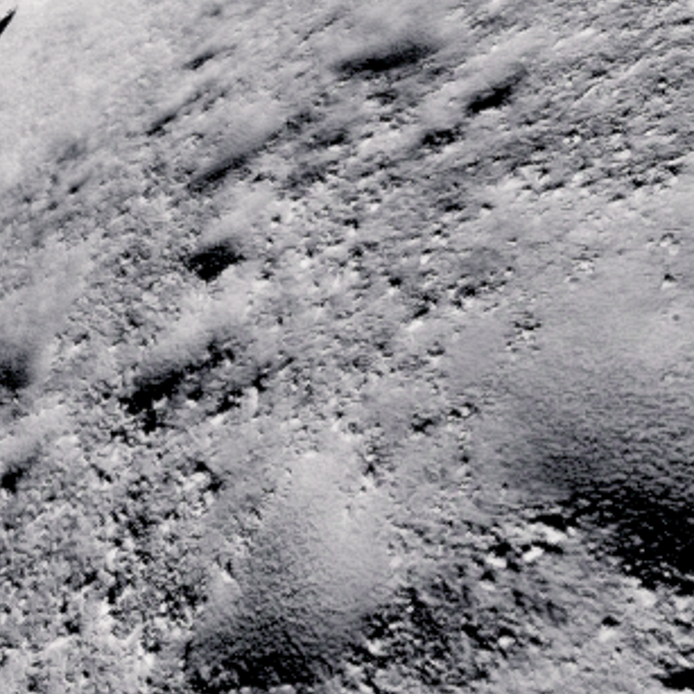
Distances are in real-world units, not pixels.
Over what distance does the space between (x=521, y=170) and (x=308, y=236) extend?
1530 mm

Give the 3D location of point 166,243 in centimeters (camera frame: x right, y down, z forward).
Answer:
(-147, -88, 593)

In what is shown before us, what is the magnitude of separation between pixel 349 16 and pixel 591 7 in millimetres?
2782

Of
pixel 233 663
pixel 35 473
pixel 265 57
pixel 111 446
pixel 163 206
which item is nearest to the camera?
pixel 233 663

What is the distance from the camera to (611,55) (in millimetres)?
3545

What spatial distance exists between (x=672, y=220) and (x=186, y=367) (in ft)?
10.0

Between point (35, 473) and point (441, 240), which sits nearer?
point (441, 240)

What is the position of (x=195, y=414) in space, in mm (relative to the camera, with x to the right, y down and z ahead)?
(-858, 362, 4277)

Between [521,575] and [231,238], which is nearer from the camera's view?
[521,575]

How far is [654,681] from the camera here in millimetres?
1948

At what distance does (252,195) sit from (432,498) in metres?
3.29

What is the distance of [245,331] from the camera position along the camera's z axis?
444 centimetres

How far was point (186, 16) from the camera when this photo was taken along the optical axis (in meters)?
9.40

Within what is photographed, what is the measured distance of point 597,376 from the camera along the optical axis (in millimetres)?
2550

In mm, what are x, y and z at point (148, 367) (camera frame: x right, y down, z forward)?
(-1324, 106, 4989)

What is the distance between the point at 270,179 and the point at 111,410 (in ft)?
6.42

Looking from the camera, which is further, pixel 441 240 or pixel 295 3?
pixel 295 3

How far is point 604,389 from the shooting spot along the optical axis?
250 cm

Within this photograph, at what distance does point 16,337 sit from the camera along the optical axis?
6.77m

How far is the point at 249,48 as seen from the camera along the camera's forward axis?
731 cm

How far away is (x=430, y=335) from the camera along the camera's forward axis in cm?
328

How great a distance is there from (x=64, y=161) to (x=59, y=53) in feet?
12.3

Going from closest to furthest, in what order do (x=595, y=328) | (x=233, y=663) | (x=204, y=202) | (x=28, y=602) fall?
(x=595, y=328) < (x=233, y=663) < (x=28, y=602) < (x=204, y=202)
